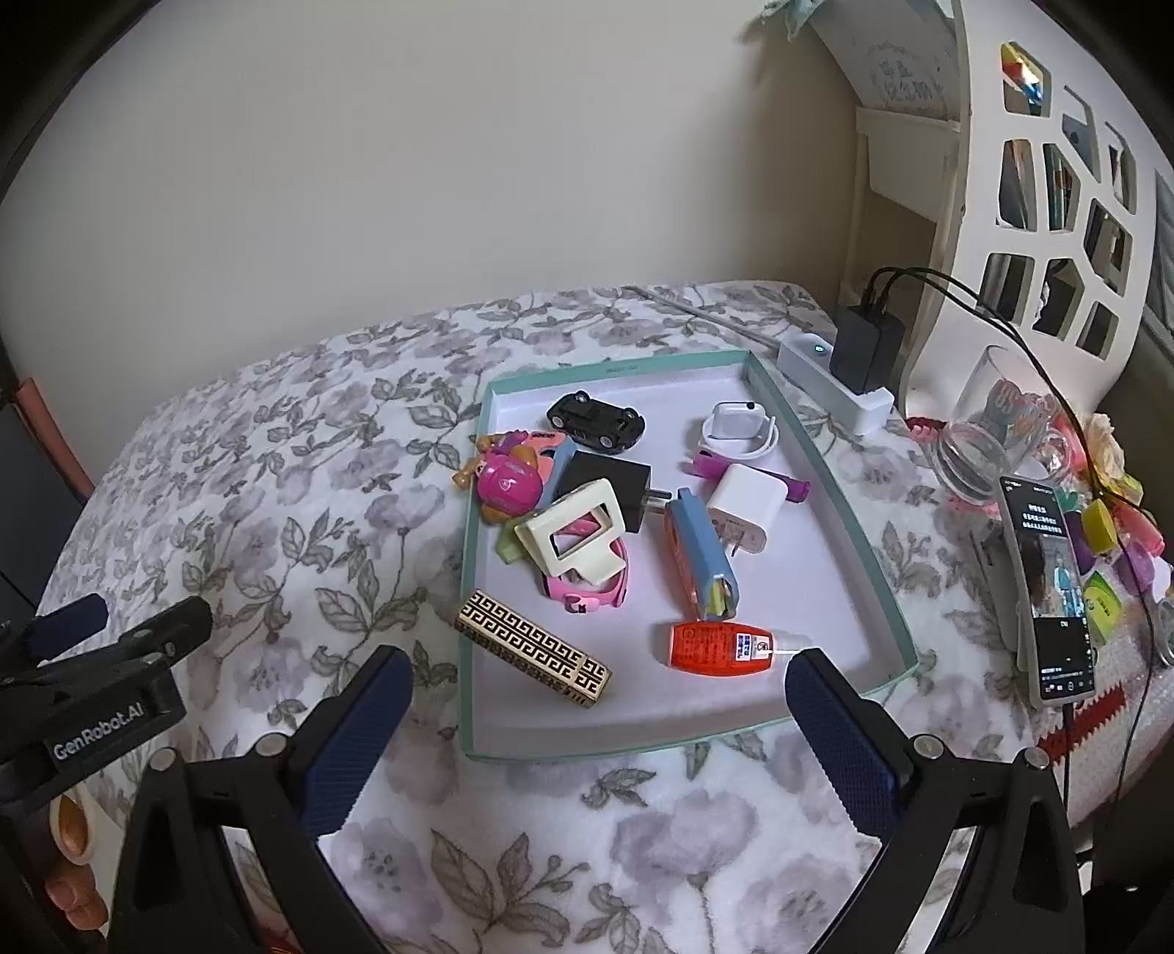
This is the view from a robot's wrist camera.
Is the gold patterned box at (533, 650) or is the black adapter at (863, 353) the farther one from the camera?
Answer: black adapter
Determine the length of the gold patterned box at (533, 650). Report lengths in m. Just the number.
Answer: 0.08
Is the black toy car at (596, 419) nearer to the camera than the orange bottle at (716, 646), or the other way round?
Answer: orange bottle
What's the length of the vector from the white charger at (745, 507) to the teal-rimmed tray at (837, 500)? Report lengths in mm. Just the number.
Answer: 65
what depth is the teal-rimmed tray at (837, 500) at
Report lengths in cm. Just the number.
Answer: 25
